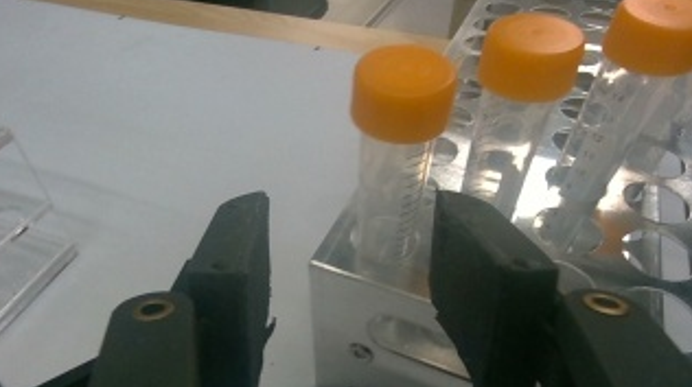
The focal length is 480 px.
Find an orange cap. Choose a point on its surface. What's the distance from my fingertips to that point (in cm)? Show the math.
Where the fingertips would meet: at (354, 263), depth ≈ 11.2 cm
Orange cap: at (406, 75), depth ≈ 9.3 cm
Ahead = object depth − fingertip depth = 9.3 − 11.2 = -1.9 cm
Right of the fingertips ≈ 0.9 cm
Down from the fingertips ≈ -3.8 cm
Total distance = √(ahead² + right² + down²) = √((-1.9)² + 0.9² + (-3.8)²) = 4.3 cm
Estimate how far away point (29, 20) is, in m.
0.443
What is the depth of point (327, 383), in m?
0.178
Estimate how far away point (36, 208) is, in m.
0.212
